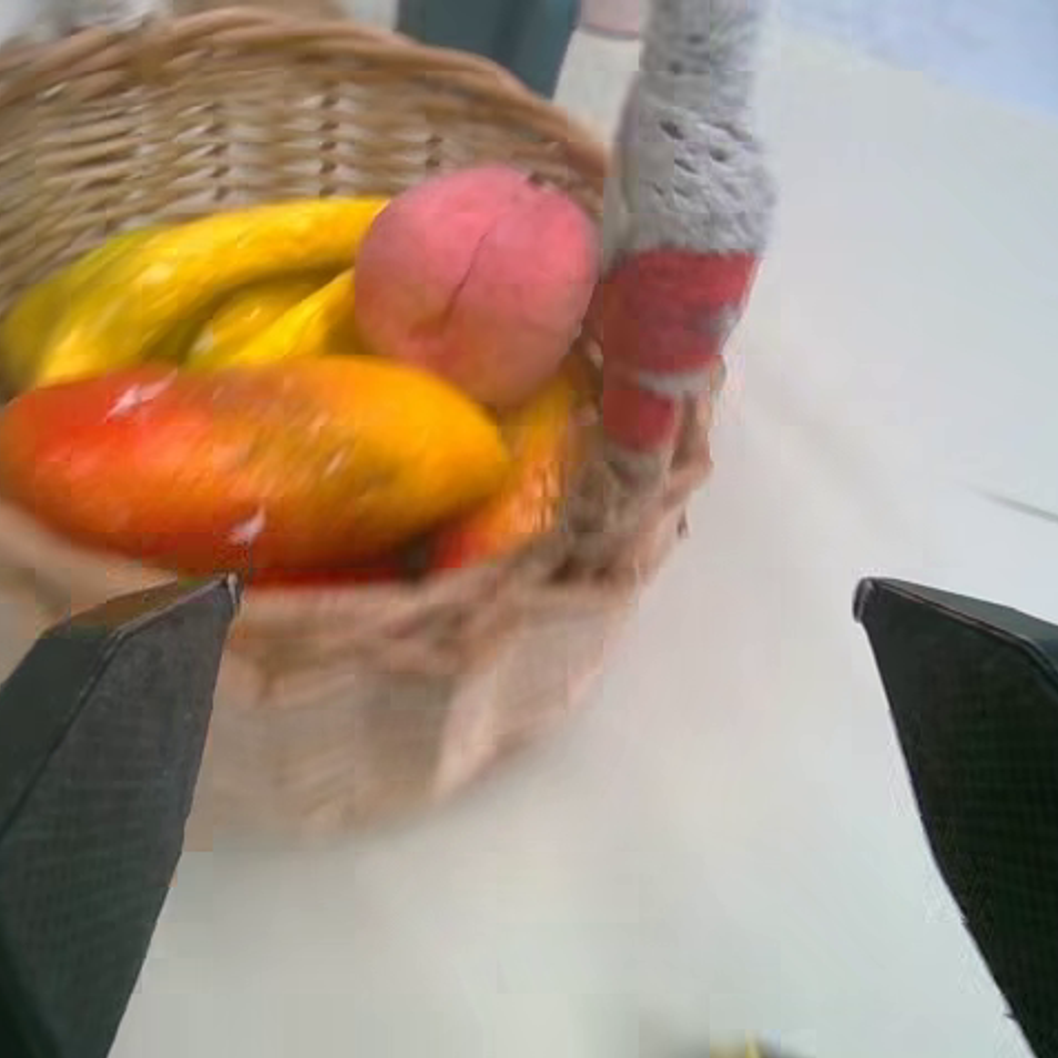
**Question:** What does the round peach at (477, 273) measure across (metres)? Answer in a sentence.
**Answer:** From the image, the width of the round peach at (477, 273) is estimated at 0.059 metres.

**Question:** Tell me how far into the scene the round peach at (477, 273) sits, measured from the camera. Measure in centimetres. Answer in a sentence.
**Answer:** From the viewpoint of this photo, the round peach at (477, 273) is 21.8 centimetres away.

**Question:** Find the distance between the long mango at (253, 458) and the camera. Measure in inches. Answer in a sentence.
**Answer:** In this image, the depth of the long mango at (253, 458) is roughly 7.2 inches.

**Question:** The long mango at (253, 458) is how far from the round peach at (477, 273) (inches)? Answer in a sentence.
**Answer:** The 3D distance between the round peach at (477, 273) and the long mango at (253, 458) comes to 3.0 inches.

